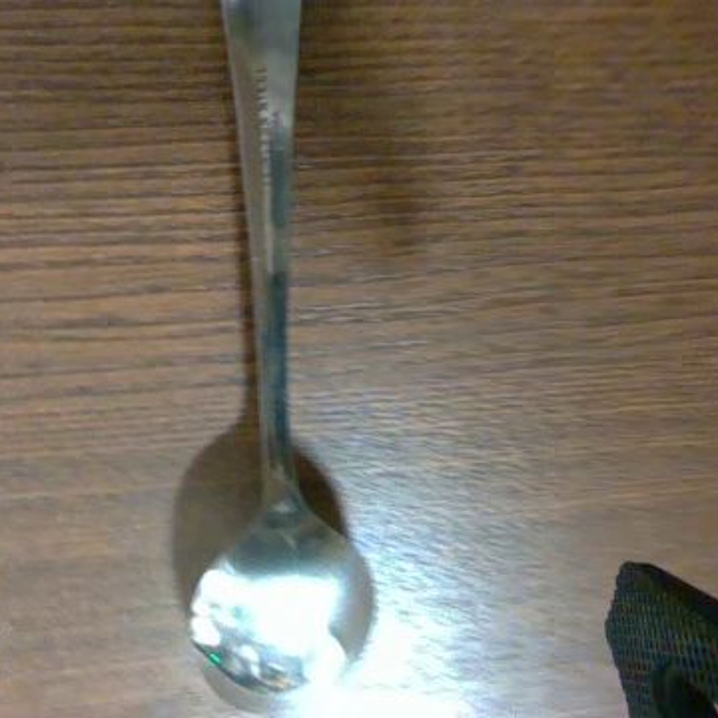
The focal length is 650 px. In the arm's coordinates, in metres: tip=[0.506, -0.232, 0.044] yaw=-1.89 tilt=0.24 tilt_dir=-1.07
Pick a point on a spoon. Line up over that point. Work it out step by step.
Spoon: at (284, 599)
Where the gripper would land: (257, 460)
Offset right in the image ≈ 0.005 m
Offset up in the image ≈ -0.031 m
Image right, in the arm's axes = (cos(yaw), sin(yaw)) = (cos(-1.89), sin(-1.89)) = (-0.314, -0.949)
Image up, in the arm's axes = (-sin(yaw), cos(yaw)) = (0.949, -0.314)
Move = offset right · image right + offset up · image up = 0.005 · (-0.314, -0.949) + (-0.031) · (0.949, -0.314) = (-0.031, 0.005) m
New position = tip + move = (0.506, -0.232) + (-0.031, 0.005) = (0.475, -0.227) m
Length of the move = √((-0.031)² + 0.005²) = 0.031 m
Already lined up (within 0.02 m)? 0.031 ≥ 0.02, so no
